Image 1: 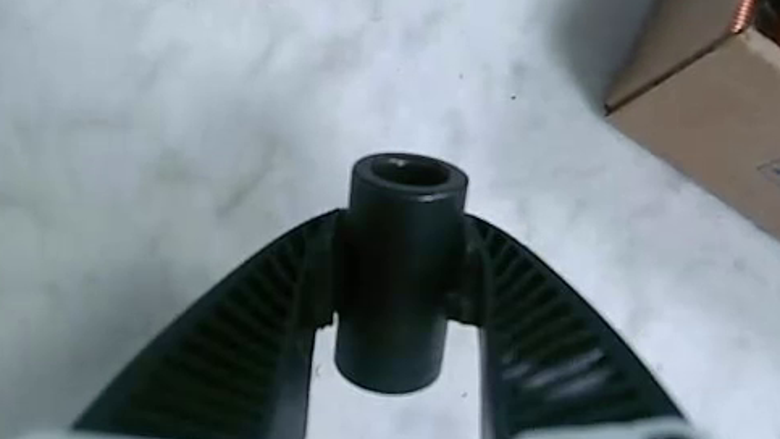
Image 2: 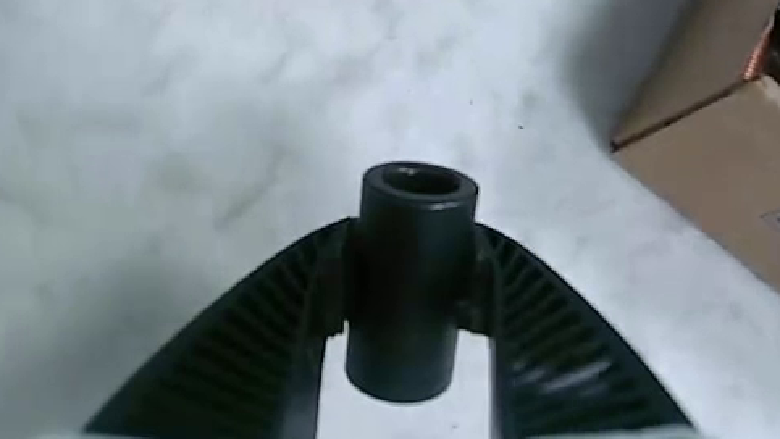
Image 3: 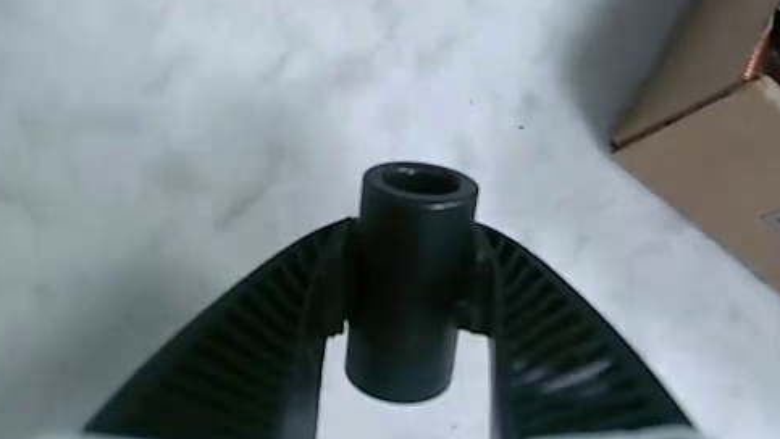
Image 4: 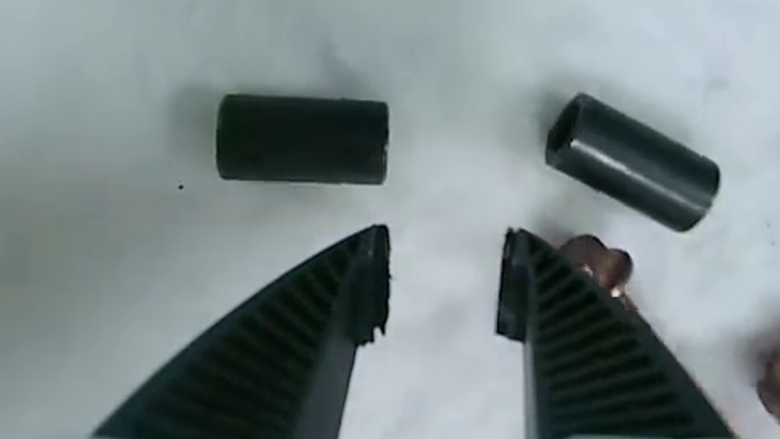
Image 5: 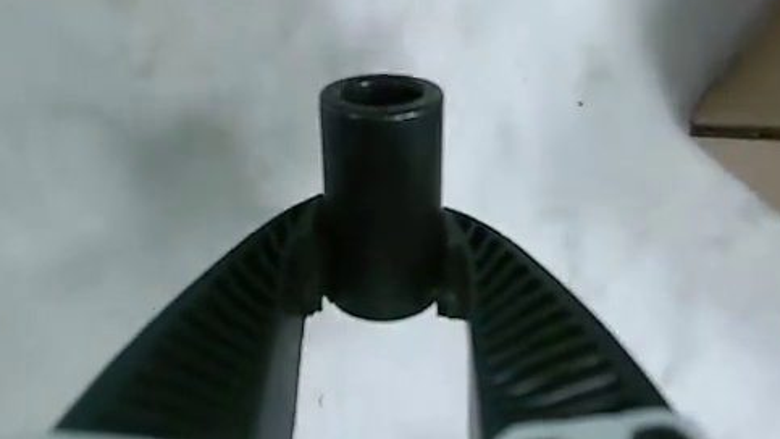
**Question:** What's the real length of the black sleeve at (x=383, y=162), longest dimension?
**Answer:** I'd say 41 mm.

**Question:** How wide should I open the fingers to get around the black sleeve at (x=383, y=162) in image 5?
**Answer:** I'd say 20 mm.

